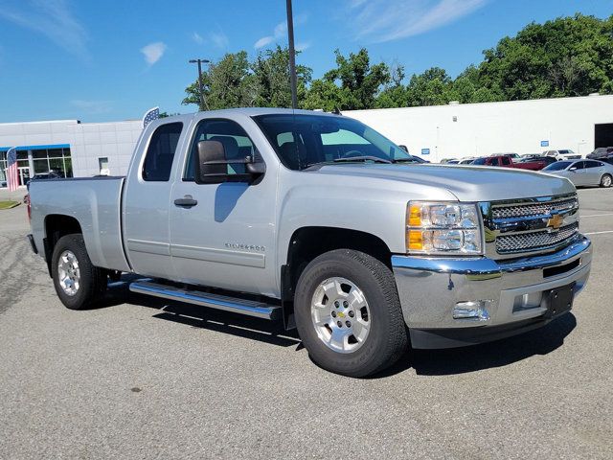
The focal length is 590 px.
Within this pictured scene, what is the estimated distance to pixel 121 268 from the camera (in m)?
6.04

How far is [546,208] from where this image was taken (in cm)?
409

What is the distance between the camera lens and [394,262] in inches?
149

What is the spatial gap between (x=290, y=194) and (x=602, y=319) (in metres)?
3.21

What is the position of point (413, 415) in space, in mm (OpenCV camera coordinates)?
(645, 1120, 3545)

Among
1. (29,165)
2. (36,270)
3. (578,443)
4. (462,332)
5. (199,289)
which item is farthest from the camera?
(29,165)

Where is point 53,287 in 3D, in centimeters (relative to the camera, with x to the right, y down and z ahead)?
(-357, 80, 828)

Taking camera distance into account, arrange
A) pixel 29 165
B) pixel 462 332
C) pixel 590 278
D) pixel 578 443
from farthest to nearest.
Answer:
pixel 29 165, pixel 590 278, pixel 462 332, pixel 578 443

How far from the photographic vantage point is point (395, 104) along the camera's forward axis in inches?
2403

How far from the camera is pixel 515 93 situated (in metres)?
68.2

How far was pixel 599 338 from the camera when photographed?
191 inches

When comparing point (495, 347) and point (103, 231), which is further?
point (103, 231)

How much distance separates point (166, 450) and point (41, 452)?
71 centimetres

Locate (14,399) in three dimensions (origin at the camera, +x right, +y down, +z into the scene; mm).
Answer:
(-2023, 1172, 4070)

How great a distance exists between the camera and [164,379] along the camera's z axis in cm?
433

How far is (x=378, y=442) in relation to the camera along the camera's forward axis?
323 centimetres

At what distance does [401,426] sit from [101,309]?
4.47 meters

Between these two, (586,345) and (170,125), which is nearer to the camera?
(586,345)

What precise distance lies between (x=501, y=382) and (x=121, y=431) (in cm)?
248

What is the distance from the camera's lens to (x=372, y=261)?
158 inches

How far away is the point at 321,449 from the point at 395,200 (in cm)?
160

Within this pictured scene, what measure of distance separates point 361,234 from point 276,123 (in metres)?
1.48

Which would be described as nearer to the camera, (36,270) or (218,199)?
(218,199)
